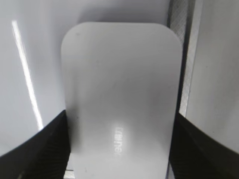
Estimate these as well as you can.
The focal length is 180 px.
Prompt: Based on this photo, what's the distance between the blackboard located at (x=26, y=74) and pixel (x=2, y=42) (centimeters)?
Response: Roughly 2.4 cm

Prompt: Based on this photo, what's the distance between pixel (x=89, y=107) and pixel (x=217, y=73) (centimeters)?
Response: Roughly 8.2 cm

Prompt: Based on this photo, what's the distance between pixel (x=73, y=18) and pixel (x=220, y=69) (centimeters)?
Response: Roughly 9.4 cm

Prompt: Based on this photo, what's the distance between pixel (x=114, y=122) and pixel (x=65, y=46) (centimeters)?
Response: Roughly 4.5 cm

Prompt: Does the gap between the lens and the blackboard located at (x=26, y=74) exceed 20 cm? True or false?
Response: False

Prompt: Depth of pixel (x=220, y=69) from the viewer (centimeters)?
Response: Roughly 11.5 cm

